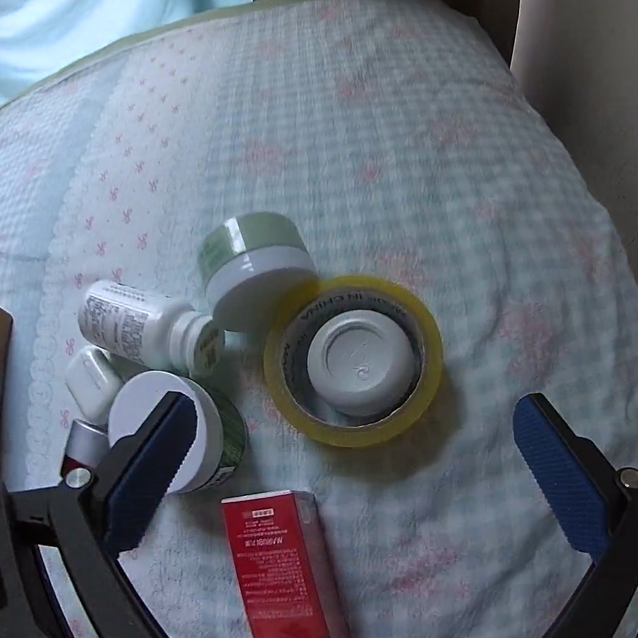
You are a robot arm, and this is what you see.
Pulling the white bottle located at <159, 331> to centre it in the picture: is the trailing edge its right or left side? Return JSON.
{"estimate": "left"}
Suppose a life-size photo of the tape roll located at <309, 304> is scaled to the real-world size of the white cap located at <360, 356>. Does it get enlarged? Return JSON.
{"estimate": "no"}
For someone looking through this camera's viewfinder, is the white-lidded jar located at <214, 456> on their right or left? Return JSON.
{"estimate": "left"}
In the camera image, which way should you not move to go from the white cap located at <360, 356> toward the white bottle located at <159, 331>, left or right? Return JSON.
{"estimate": "right"}
